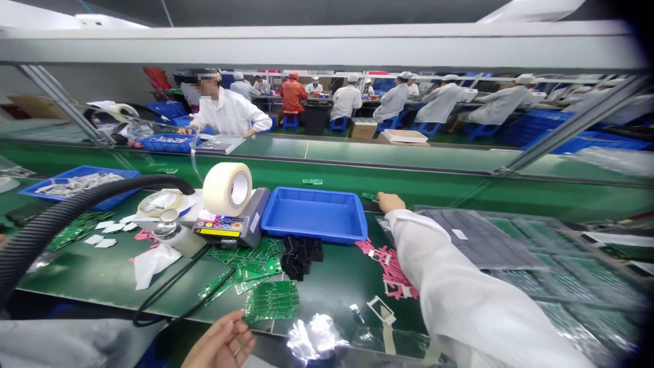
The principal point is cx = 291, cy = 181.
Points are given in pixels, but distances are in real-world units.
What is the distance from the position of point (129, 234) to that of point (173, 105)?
4406 millimetres

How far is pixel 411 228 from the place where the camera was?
338 mm

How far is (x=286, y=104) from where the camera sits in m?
3.135

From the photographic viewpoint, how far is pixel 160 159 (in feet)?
3.251

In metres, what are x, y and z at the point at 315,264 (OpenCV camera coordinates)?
(0.053, 0.249, 0.359)

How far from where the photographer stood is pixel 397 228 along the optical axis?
1.198 ft

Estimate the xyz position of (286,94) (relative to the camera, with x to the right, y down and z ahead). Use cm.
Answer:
(-9.4, -220.6, 305.0)

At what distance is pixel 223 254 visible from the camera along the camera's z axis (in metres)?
0.370

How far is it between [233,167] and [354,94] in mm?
3574

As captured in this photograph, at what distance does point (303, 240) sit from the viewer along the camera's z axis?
0.391 meters

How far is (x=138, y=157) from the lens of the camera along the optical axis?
3.496 ft

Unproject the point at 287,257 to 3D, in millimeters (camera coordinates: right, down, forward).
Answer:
(-9, 222, 352)

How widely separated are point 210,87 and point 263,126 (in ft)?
1.401

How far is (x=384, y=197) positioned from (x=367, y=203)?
81mm

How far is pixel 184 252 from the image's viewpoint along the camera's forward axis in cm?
35.4

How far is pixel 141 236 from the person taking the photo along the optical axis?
411 mm
